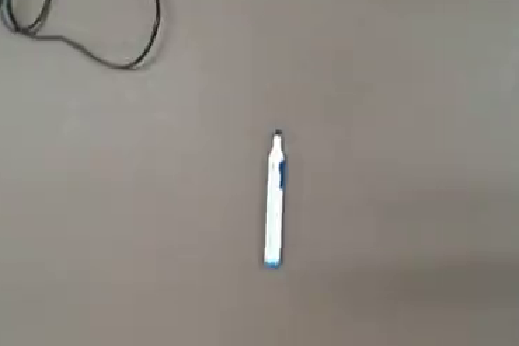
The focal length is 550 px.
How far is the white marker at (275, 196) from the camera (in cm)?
55.0
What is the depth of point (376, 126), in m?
0.535
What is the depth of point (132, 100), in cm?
55.0
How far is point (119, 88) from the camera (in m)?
0.550
